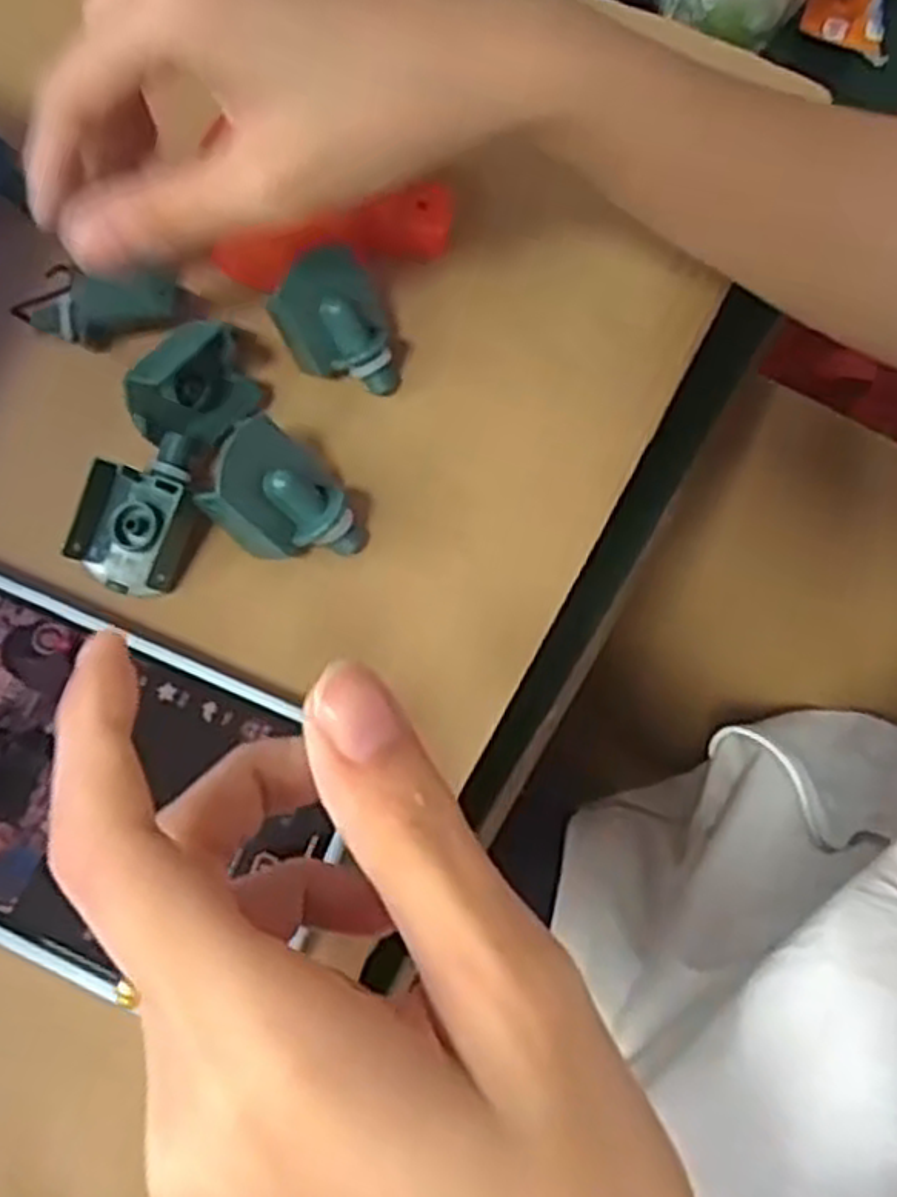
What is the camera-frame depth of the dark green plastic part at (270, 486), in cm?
27.5
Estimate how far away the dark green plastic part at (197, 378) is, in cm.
29.3
